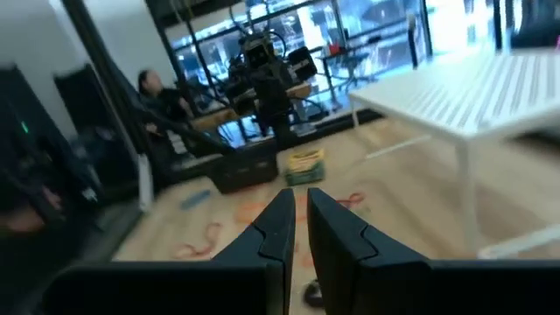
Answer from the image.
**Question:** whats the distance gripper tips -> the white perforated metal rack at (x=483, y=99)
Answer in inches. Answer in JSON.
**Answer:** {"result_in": 10.6}

